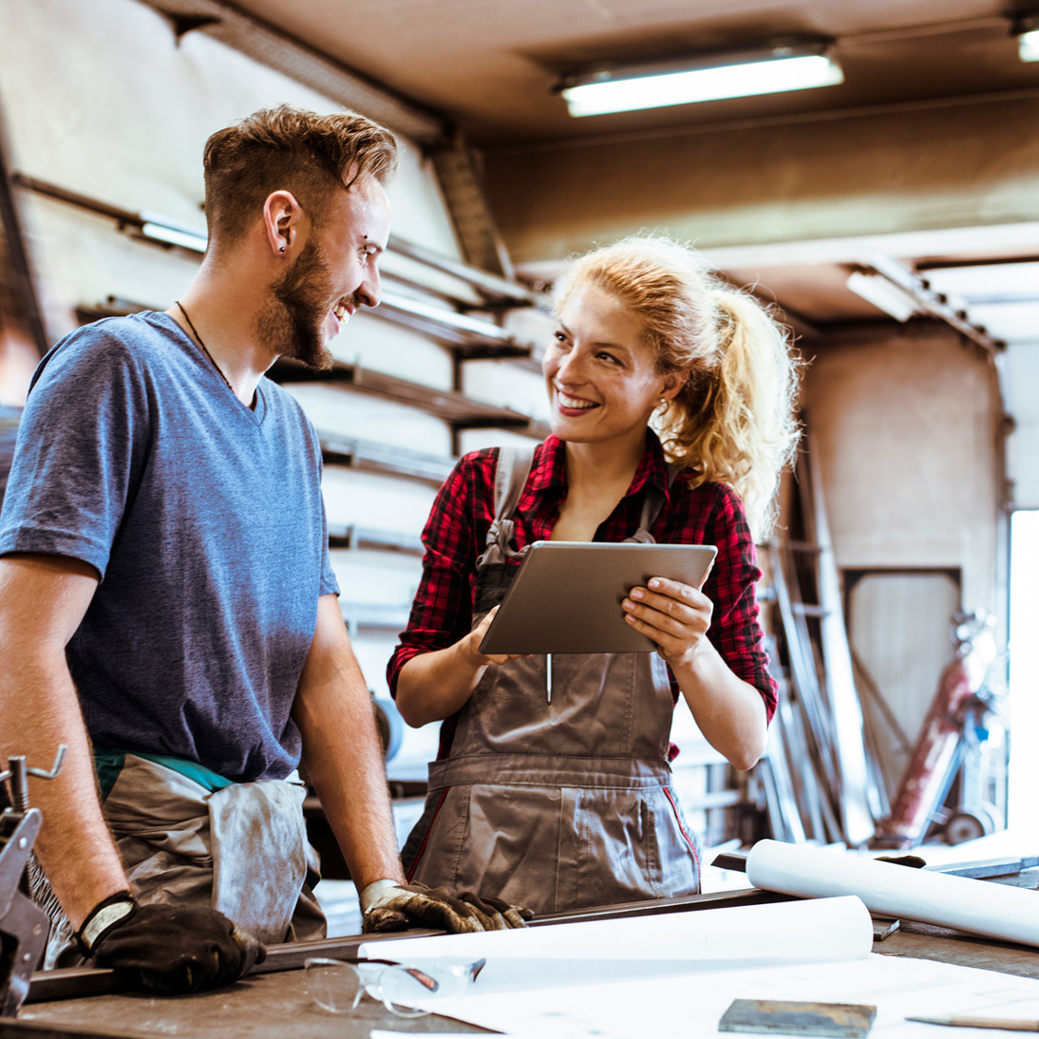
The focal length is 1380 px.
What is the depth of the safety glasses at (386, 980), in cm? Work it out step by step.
Endpoints: (306, 968), (483, 969)
Actual size ≈ 15.7 cm
Size in pixels = √((483 - 306)² + (969 - 968)²) = 177 px
Depth = focal length · actual size / size in pixels = 1380 · 15.7 / 177 = 122.4 cm
